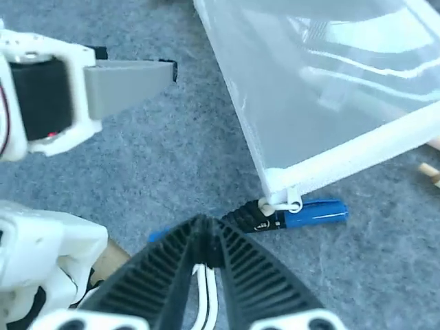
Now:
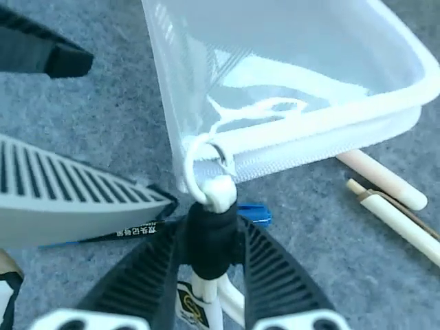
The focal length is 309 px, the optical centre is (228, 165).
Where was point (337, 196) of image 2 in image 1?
[411, 180]
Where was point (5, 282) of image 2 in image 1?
hidden
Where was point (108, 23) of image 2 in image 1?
[176, 46]
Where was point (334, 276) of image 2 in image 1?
[415, 256]
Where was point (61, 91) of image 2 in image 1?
[147, 112]
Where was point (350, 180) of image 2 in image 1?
[423, 164]
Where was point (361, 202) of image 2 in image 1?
[436, 184]
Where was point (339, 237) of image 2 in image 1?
[417, 219]
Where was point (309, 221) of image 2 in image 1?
[384, 206]
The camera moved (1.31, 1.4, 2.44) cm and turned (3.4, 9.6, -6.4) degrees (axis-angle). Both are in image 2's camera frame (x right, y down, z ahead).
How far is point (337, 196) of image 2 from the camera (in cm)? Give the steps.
In image 1: (411, 180)
Lens distortion: small
Corrected for the turn = (411, 180) rotated by (-3.4, -9.6, 6.4) degrees = (344, 213)
Shift in y = 213 - 196 = 17 px
Pixels from centre = 213 - 165 = 48 px
Depth = (focal length · move down - pixels from centre · move ahead) / shift = (309 · 1.4 - 48 · 2.44) / 17 = (432.6 - 117.12) / 17 = 315.48 / 17 = 18.6 cm
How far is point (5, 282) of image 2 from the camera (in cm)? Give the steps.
In image 1: hidden, so can't triangulate
Estimated depth ≈ 17.7 cm
